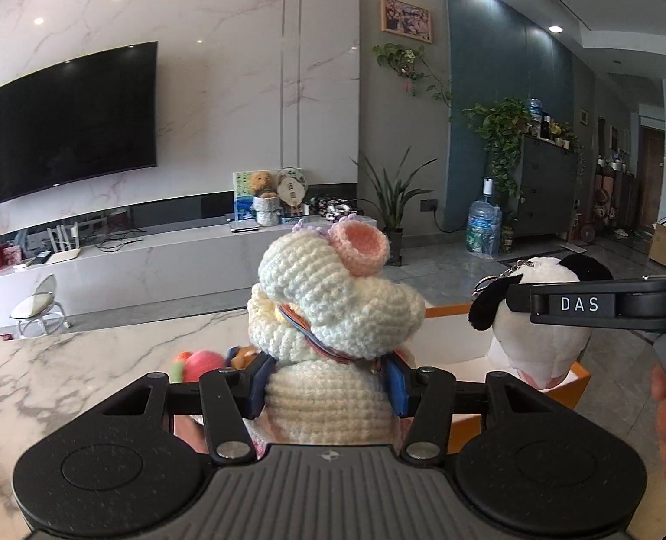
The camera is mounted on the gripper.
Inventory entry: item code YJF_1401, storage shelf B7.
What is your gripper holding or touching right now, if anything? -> The gripper is holding a cream-coloured crocheted toy between its jaws.
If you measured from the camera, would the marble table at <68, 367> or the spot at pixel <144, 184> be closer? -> The marble table at <68, 367>
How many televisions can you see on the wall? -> One television
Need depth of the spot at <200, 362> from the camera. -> 37.7 cm
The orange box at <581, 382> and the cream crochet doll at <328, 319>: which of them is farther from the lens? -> The orange box
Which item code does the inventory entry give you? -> YJF_1401
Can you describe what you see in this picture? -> A black gripper holds a cream crocheted toy above a marble-patterned surface, with a black-and-white plush toy by an orange-edged box and a living room with a wall-mounted screen and plants behind.
